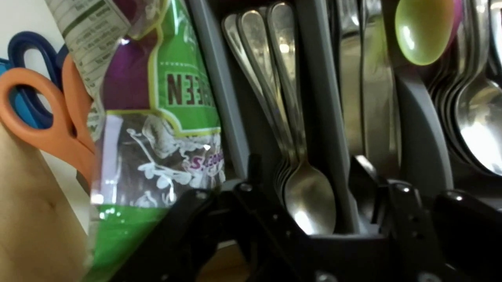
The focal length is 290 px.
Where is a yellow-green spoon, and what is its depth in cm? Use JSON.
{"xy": [423, 33], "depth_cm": 17.9}
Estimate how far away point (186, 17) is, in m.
0.14
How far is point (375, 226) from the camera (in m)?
0.20
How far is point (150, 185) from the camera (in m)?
0.12
